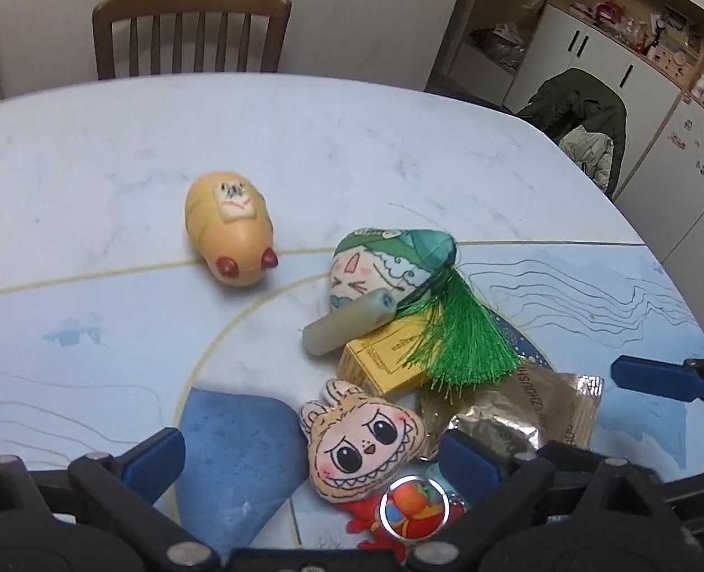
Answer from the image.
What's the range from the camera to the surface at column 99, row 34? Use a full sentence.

The camera sees the surface at column 99, row 34 at a depth of 66.8 cm.

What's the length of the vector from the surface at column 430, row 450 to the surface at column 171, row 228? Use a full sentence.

The direct distance between the surface at column 430, row 450 and the surface at column 171, row 228 works out to 20.3 cm.

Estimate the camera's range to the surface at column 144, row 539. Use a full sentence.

The camera is separated from the surface at column 144, row 539 by 5.6 cm.

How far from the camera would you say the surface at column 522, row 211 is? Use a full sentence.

The surface at column 522, row 211 sits 38.3 cm from the camera.

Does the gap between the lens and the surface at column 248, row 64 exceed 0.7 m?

Yes.

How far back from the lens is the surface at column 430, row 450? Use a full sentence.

The distance from the camera to the surface at column 430, row 450 is 17.9 cm.

